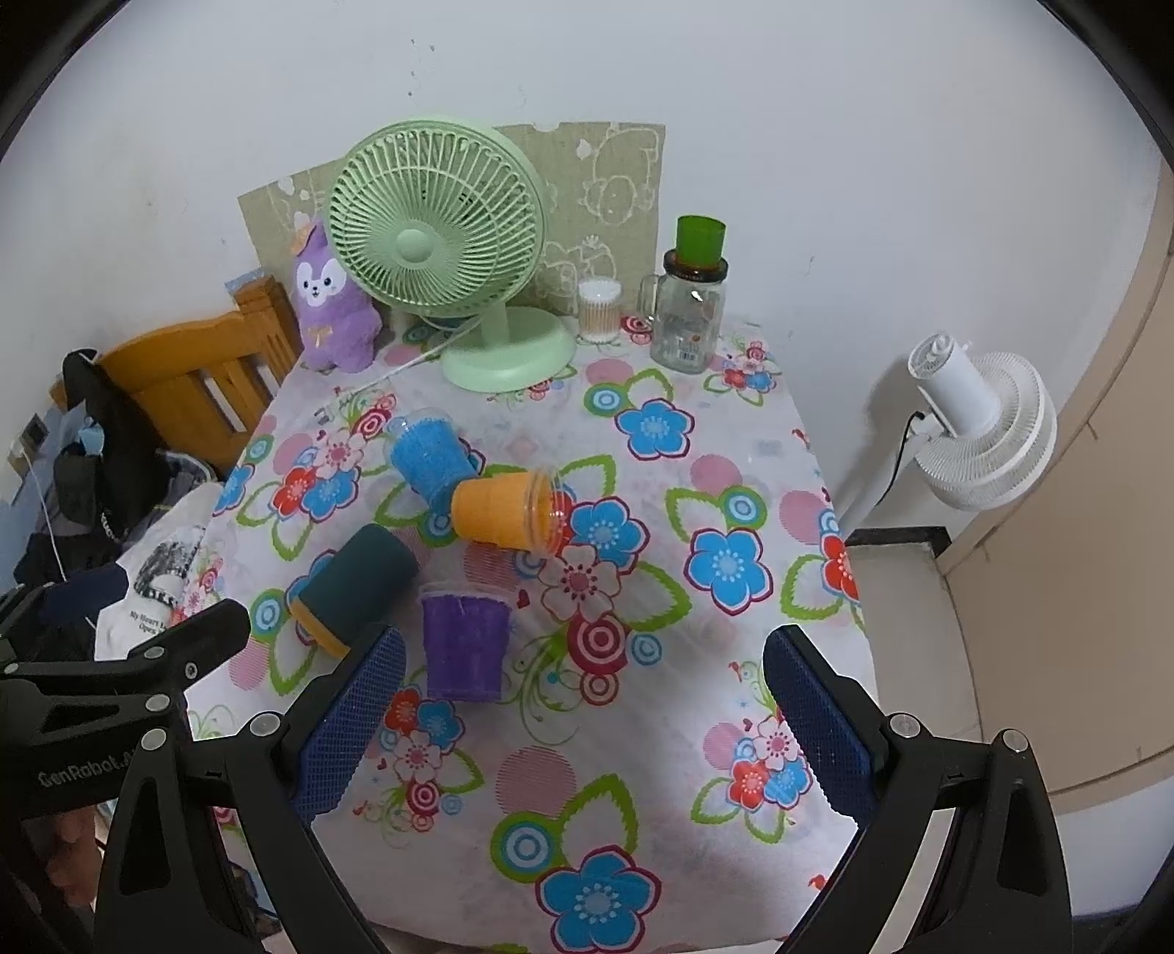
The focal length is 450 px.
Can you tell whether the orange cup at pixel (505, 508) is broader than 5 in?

nope

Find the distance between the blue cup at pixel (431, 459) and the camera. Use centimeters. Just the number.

39.3

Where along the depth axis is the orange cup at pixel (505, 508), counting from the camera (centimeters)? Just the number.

35.4

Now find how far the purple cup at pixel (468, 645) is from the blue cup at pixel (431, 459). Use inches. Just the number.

7.1

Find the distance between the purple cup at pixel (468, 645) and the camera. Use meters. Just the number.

0.291

